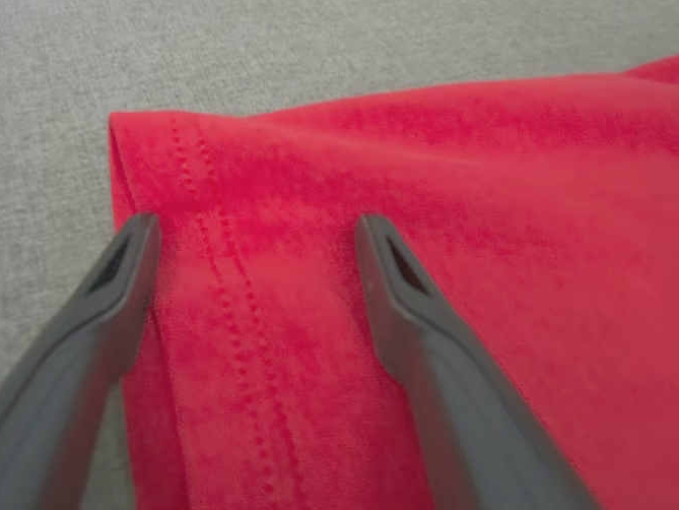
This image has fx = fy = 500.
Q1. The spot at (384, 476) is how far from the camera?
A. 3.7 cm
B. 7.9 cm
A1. B

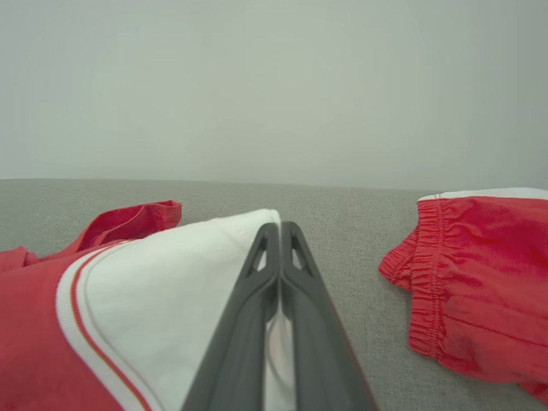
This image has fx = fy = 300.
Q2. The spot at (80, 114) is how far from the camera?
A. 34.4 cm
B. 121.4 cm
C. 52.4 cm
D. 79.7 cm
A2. C

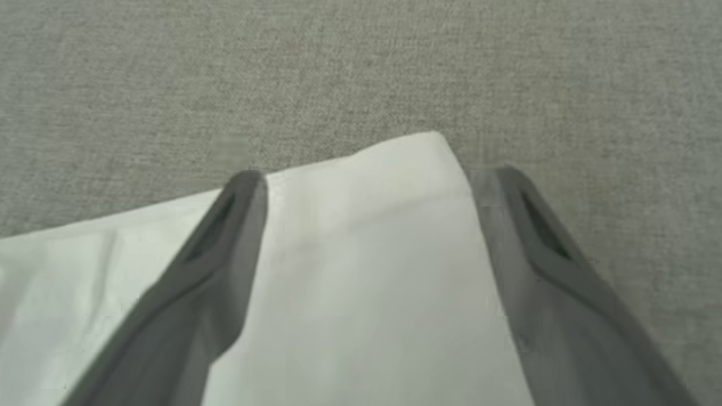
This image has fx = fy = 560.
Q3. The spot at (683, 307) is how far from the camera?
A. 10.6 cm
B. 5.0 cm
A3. A

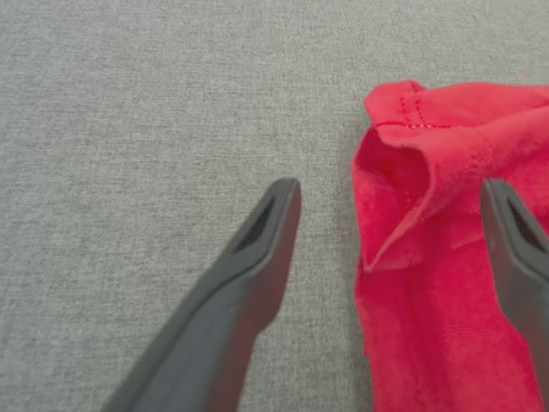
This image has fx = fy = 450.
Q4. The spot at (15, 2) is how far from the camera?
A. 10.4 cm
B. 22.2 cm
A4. B

